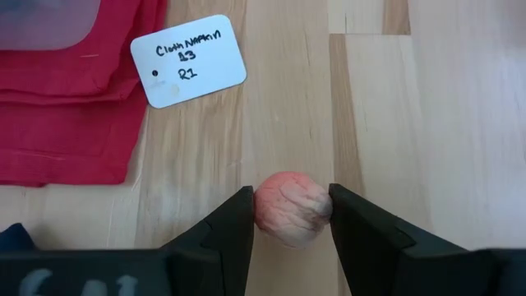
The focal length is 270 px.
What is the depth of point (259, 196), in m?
0.101
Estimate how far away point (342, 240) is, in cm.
9.1
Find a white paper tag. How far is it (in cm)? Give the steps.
Pixel: (186, 56)
Edges: (140, 75), (237, 45)
Apparent span = √((237 − 140)² + (75 − 45)²) = 102 px
True span ≈ 5.0 cm
Depth = focal length × true span ÷ apparent span = 270 × 5.0 ÷ 102 = 13.2 cm
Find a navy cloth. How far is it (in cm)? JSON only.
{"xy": [15, 238], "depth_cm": 10.9}
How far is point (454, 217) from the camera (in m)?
0.121
